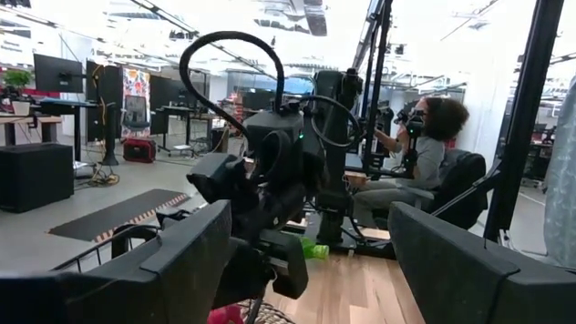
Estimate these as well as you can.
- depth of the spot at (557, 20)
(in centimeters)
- Roughly 54.5 cm
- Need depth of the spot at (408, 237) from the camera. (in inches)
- Roughly 3.6 in
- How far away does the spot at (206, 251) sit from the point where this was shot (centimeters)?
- Roughly 8.0 cm
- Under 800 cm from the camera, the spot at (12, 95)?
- Yes
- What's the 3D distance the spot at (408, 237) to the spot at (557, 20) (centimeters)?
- Roughly 70.9 cm
